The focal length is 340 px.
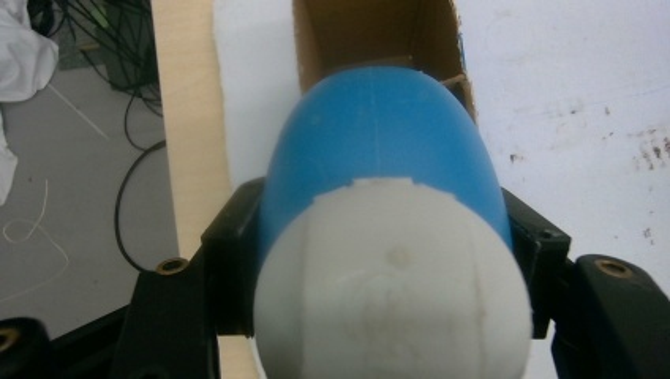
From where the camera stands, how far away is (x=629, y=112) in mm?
340

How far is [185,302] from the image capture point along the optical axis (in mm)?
62

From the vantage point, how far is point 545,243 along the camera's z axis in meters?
0.074

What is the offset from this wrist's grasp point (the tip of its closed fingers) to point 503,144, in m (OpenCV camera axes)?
(0.164, -0.054, 0.239)

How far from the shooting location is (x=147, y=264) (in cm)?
109.1

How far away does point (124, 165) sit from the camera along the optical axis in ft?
3.676

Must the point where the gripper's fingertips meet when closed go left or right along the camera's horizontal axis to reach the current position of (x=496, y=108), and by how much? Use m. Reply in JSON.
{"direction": "right", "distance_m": 0.159}

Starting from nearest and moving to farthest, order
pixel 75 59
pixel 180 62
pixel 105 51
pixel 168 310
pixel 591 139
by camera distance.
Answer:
pixel 168 310
pixel 591 139
pixel 180 62
pixel 105 51
pixel 75 59

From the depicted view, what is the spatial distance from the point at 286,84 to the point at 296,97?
19mm

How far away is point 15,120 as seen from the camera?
3.919 feet

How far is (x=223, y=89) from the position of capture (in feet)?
1.301

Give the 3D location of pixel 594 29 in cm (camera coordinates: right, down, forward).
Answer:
(26.6, -16.5, 34.9)

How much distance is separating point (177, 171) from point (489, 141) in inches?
14.04

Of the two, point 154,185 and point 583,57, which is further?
point 154,185

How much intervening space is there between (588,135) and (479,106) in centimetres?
11.0

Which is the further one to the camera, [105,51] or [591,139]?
[105,51]

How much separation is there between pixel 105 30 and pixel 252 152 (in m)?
1.032

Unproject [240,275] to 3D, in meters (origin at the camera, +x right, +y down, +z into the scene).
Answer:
(-0.021, 0.019, 0.075)

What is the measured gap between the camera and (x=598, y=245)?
0.336m

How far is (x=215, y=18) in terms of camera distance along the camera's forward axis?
0.404 meters

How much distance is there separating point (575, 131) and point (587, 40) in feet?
0.315

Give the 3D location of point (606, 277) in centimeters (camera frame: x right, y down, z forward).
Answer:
(5.5, 1.8, 6.9)

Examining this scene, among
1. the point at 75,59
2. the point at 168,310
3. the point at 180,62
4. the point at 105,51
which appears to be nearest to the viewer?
the point at 168,310

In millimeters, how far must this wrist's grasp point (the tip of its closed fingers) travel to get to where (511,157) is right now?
296

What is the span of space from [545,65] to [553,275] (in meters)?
0.356

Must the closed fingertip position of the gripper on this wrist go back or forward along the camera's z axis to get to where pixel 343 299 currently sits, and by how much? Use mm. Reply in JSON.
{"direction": "back", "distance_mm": 59}

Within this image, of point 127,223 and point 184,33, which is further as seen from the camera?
point 127,223
